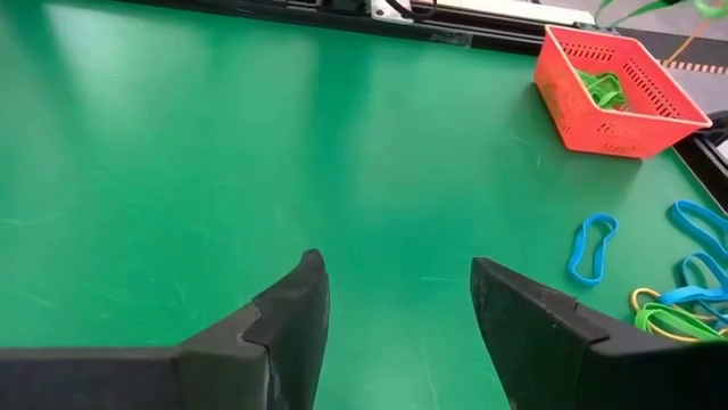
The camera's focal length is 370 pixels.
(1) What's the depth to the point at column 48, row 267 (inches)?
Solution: About 8.3 in.
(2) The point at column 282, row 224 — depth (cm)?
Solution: About 25.5 cm.
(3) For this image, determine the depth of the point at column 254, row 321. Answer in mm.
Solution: I'd estimate 65 mm.
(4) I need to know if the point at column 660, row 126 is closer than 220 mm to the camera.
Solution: Nope.
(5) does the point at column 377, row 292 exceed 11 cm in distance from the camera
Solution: Yep.
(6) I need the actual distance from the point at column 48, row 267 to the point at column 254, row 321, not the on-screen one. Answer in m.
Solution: I'd say 0.222 m.
